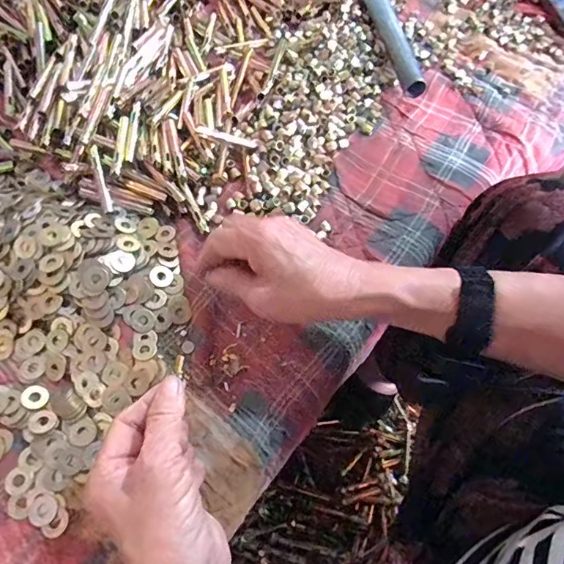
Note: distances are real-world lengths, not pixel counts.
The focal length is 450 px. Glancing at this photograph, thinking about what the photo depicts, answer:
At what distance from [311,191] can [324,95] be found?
125 mm

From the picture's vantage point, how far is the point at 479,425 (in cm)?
39.3

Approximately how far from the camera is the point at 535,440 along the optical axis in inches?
14.56

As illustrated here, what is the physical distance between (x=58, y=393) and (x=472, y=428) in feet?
1.15

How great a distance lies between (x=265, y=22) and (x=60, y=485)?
543 millimetres

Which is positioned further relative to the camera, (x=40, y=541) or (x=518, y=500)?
(x=518, y=500)

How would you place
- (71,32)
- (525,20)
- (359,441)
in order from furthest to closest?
(359,441)
(525,20)
(71,32)

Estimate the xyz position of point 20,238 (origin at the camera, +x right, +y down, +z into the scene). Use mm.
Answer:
(-218, -36, 372)

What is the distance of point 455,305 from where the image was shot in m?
0.29

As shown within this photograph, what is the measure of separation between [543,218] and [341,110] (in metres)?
0.24

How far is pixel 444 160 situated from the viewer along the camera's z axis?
465 millimetres

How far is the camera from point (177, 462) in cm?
24.9

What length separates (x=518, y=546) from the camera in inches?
11.55

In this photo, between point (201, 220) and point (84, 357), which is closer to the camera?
point (84, 357)

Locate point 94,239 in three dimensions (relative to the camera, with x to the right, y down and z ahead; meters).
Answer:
(-0.161, -0.036, 0.382)

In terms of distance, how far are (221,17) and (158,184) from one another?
275 mm

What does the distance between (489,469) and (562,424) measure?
0.07 m

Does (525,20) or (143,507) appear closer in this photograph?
(143,507)

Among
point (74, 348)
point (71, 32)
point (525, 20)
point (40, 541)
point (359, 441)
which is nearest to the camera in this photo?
point (40, 541)

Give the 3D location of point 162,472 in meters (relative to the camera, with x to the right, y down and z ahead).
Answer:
(-0.065, 0.103, 0.242)

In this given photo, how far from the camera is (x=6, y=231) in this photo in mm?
376

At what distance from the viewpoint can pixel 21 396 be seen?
13.71 inches

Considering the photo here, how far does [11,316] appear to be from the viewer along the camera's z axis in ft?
1.24
